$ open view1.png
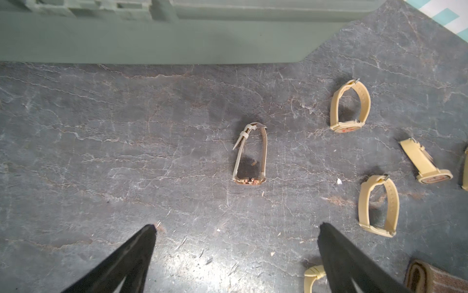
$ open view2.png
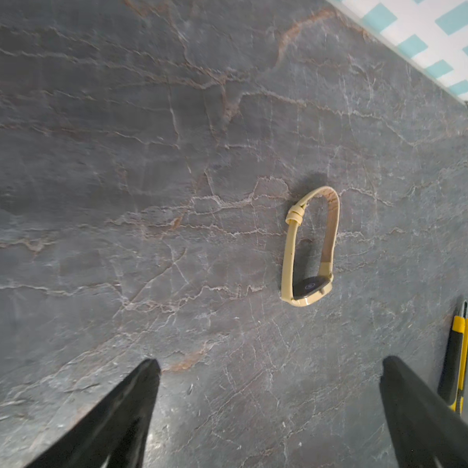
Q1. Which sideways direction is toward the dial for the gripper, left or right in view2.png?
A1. right

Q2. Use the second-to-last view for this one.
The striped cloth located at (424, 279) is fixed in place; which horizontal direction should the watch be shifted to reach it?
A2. right

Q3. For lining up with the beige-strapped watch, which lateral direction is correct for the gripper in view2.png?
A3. right

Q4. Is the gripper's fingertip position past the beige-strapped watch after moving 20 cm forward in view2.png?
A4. yes

